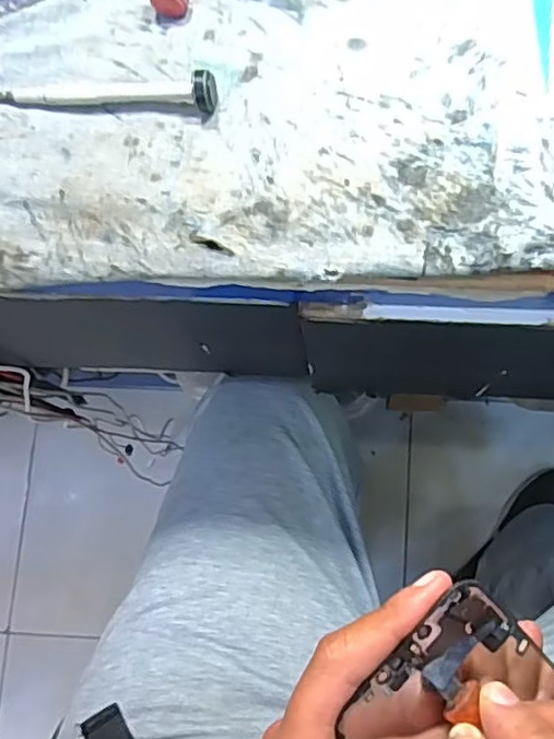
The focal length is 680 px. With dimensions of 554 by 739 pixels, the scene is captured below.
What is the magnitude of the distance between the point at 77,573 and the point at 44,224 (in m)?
0.913

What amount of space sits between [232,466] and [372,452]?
0.593 m

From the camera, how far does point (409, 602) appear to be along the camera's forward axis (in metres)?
0.212

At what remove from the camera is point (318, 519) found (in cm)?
53.7

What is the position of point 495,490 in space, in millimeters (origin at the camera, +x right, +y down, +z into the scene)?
(369, 204, 1091)

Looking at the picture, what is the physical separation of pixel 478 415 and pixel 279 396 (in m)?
0.609

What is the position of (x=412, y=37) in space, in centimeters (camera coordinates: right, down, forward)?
(6.7, -16.0, 32.9)

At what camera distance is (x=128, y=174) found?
33.1cm

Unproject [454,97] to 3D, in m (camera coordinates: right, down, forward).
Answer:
(0.085, -0.128, 0.318)

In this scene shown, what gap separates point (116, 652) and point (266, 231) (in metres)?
0.335

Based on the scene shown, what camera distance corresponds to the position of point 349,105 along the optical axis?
32.6 centimetres

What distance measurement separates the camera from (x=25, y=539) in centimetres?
113.5

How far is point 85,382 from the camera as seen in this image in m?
1.047

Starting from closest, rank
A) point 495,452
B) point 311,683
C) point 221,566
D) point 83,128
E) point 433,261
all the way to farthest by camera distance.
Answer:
point 311,683 < point 433,261 < point 83,128 < point 221,566 < point 495,452

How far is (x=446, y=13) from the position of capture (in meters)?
0.330

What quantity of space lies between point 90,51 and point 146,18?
32 millimetres

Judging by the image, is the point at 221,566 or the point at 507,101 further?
the point at 221,566

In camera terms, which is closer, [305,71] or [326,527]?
[305,71]

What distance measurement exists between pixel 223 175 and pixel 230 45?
68mm

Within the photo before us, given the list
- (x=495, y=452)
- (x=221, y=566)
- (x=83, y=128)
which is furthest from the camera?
(x=495, y=452)

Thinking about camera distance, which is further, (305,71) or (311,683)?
(305,71)

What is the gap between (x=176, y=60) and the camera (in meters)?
0.340

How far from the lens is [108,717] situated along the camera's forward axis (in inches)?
16.81
